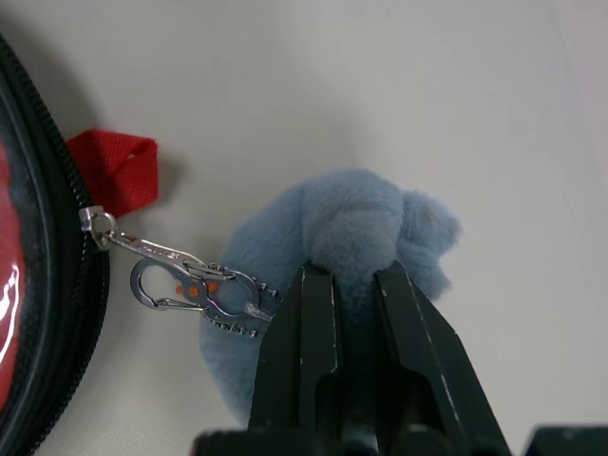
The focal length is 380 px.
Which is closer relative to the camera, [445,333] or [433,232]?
[445,333]

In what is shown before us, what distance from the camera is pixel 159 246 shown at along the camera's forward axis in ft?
0.371

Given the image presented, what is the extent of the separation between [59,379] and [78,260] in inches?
1.25

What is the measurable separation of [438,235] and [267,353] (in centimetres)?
7.0

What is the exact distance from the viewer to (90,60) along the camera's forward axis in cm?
12.0

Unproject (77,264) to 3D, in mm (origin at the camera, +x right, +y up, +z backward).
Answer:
(-59, -10, -99)

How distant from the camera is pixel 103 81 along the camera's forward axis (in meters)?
0.120

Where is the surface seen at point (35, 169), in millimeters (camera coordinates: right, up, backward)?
(-65, 15, -92)

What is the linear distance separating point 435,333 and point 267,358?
30 millimetres

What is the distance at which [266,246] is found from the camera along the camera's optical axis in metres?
0.101

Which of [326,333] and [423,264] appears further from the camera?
[423,264]

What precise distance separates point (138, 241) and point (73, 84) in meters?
0.056

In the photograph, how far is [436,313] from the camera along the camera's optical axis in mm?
72

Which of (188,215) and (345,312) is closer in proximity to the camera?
(345,312)

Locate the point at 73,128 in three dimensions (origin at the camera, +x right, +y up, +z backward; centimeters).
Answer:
(-7.1, 3.1, -11.6)

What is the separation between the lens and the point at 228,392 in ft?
0.347

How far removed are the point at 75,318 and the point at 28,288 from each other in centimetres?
1.4

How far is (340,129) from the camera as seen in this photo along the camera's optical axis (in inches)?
6.13

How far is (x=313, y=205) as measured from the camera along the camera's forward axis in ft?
0.308

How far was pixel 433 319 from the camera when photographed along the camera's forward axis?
7.1 cm

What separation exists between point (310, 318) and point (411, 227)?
4.6 centimetres
